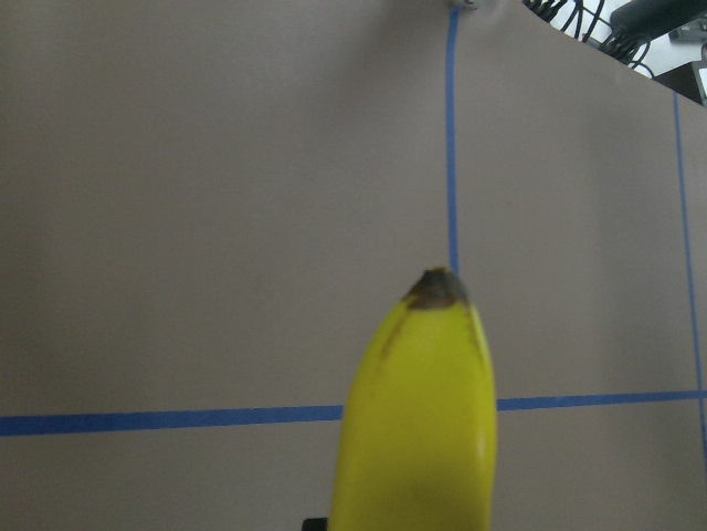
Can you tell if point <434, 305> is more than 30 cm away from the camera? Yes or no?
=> No.
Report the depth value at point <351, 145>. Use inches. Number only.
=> 15.0
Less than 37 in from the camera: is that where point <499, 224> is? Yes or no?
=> Yes.
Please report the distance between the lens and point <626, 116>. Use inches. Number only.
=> 21.7
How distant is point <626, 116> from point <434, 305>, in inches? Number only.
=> 20.4
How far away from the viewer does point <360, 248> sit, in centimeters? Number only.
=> 37.3
